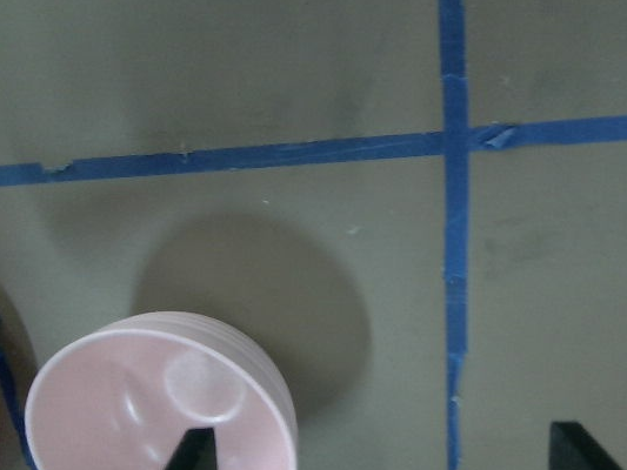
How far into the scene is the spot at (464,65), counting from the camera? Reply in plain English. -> I'd say 21.4 centimeters.
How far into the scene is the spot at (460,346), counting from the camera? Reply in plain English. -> I'd say 25.3 centimeters.
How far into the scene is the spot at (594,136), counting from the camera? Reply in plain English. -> I'd say 21.4 centimeters.
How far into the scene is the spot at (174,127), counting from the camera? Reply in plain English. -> I'd say 24.2 centimeters.
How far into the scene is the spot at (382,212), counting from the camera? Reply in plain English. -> I'd say 23.8 centimeters.
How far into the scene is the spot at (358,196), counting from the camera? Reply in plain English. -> I'd say 23.8 centimeters.
